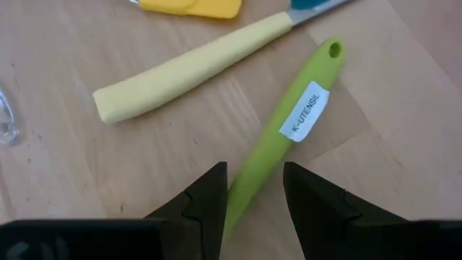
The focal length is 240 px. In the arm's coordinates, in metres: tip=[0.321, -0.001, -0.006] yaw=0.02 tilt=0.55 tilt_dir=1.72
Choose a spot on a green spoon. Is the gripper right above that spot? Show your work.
Green spoon: pixel (278, 144)
Going straight down, the gripper lands at: (255, 171)
Error right in the image ≈ 0.011 m
Error up in the image ≈ 0.012 m
Image right, in the arm's axes = (cos(yaw), sin(yaw)) = (cos(0.02), sin(0.02)) = (1.000, 0.020)
Image up, in the arm's axes = (-sin(yaw), cos(yaw)) = (-0.020, 1.000)
Move = error right · image right + error up · image up = 0.011 · (1.000, 0.020) + 0.012 · (-0.020, 1.000) = (0.011, 0.012) m
Target = tip + move = (0.321, -0.001) + (0.011, 0.012) = (0.332, 0.011) m
Length of the move = √(0.011² + 0.012²) = 0.016 m
Lined up (within 0.02 m)? 0.016 < 0.02, so yes
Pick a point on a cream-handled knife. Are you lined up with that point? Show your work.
Cream-handled knife: pixel (189, 70)
Going straight down, the gripper lands at: (255, 171)
Error right in the image ≈ -0.031 m
Error up in the image ≈ 0.049 m
Image right, in the arm's axes = (cos(yaw), sin(yaw)) = (cos(0.02), sin(0.02)) = (1.000, 0.020)
Image up, in the arm's axes = (-sin(yaw), cos(yaw)) = (-0.020, 1.000)
Move = error right · image right + error up · image up = -0.031 · (1.000, 0.020) + 0.049 · (-0.020, 1.000) = (-0.032, 0.048) m
Target = tip + move = (0.321, -0.001) + (-0.032, 0.048) = (0.289, 0.047) m
Length of the move = √((-0.032)² + 0.048²) = 0.058 m
Lined up (within 0.02 m)? 0.058 ≥ 0.02, so no
